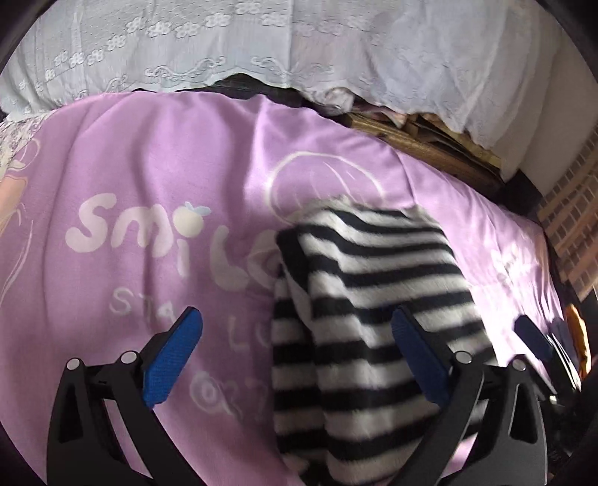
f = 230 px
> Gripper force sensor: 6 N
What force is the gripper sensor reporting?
6 N
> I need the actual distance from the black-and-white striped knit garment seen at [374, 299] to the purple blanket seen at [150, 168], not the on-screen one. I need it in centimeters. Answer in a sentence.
The segment joining the black-and-white striped knit garment seen at [374, 299] and the purple blanket seen at [150, 168] has a length of 23.6 cm.
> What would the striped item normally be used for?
Wearing as clothing
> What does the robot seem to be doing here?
It seems to be handling or folding a piece of fabric on a cloth-covered surface.
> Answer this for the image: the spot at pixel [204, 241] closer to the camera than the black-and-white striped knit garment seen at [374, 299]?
nope
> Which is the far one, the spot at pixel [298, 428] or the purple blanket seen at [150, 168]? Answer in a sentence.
Between the spot at pixel [298, 428] and the purple blanket seen at [150, 168], the more distant from the lens is the purple blanket seen at [150, 168].
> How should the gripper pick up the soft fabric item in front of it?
Pinch a fold gently and lift slowly
